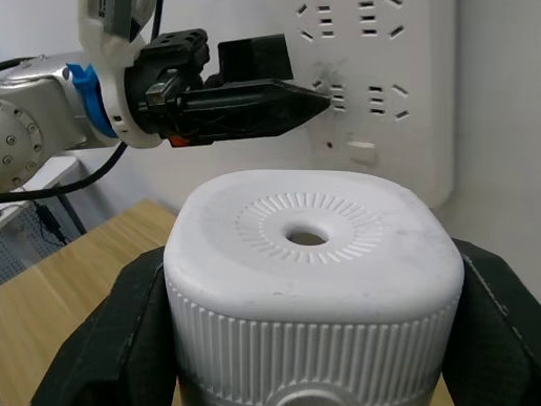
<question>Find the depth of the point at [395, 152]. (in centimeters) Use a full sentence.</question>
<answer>The distance between the lens and the point at [395, 152] is 24.1 cm.</answer>
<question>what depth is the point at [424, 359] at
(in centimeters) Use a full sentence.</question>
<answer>The distance from the camera to the point at [424, 359] is 6.8 cm.</answer>
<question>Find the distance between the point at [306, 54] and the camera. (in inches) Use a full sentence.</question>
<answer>Relative to the camera, the point at [306, 54] sits at a depth of 9.8 in.</answer>
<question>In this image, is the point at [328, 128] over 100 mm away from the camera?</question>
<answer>Yes.</answer>
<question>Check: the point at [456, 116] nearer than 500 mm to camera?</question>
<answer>Yes.</answer>
